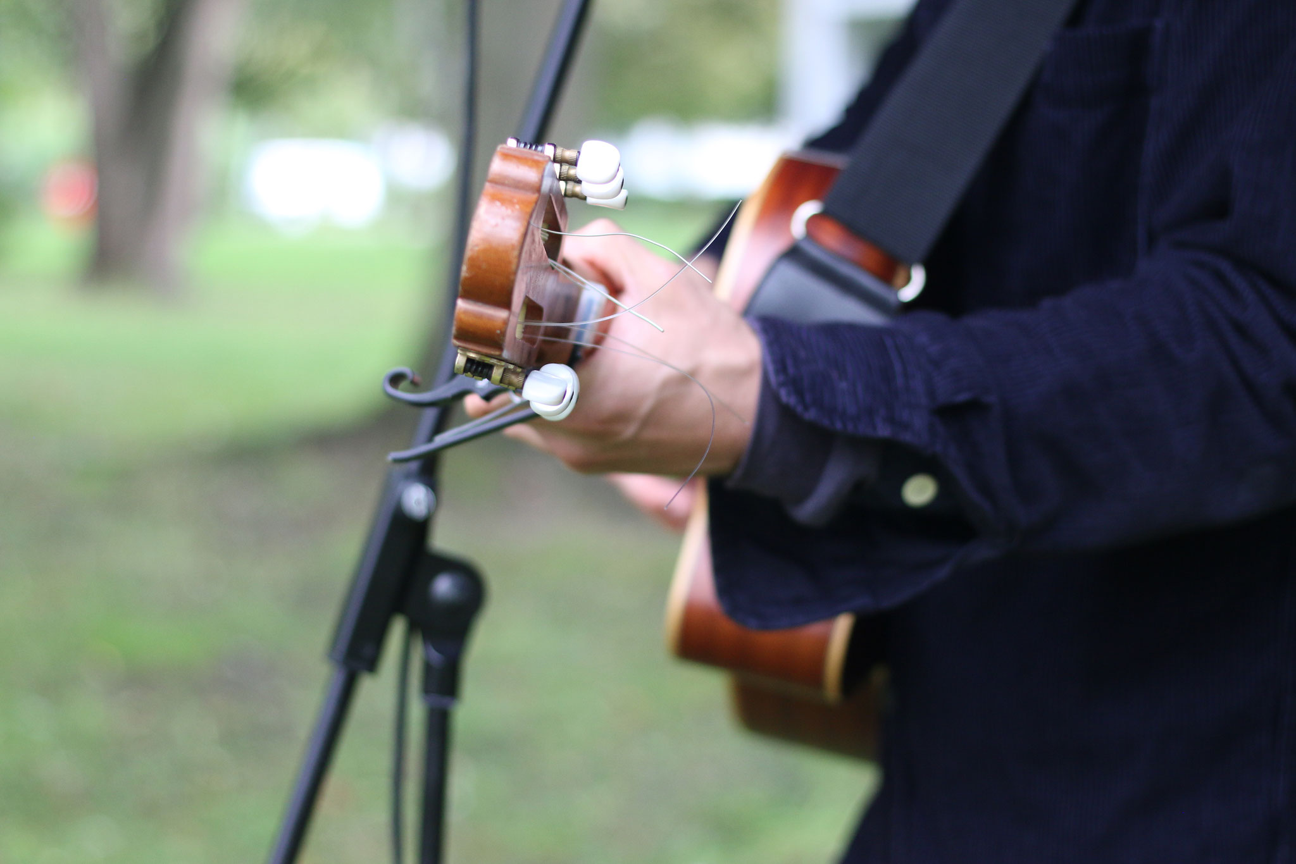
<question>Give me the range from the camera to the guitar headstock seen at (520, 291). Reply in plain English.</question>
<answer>Roughly 28.5 inches from the viewpoint.</answer>
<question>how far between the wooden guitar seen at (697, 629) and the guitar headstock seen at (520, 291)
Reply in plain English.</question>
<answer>I'd say 21.0 inches.</answer>
